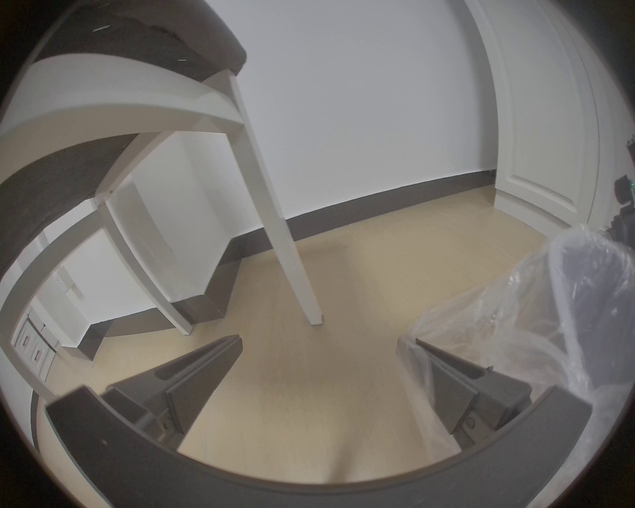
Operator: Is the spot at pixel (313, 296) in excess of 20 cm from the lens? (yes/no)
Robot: yes
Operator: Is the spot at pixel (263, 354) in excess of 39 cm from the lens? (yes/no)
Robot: no
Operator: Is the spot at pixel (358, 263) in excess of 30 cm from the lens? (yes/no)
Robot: yes
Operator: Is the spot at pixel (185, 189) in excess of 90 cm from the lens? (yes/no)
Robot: no
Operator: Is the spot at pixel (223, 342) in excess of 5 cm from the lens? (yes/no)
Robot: yes
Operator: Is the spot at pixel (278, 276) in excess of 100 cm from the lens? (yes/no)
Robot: no
